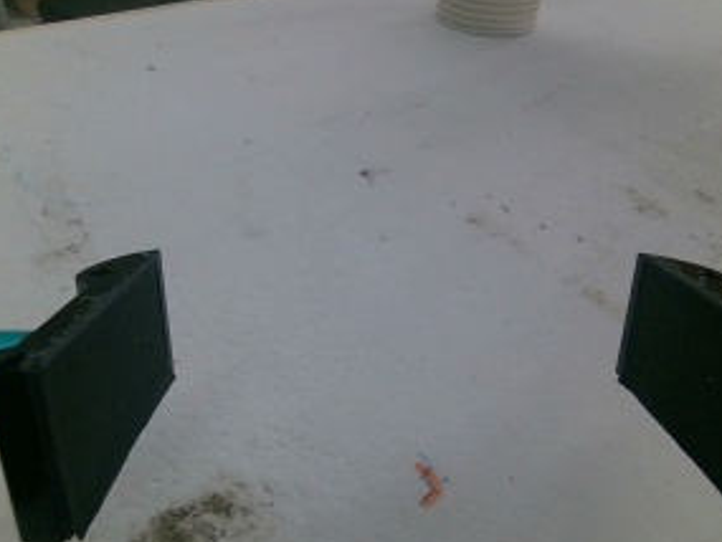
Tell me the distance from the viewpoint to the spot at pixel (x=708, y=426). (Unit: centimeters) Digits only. 8.2
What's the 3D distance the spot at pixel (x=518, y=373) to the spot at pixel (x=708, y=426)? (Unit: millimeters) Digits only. 79
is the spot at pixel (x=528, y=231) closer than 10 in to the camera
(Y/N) Y
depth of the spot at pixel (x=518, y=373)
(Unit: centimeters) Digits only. 16.0
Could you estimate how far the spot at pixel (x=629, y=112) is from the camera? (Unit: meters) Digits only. 0.307
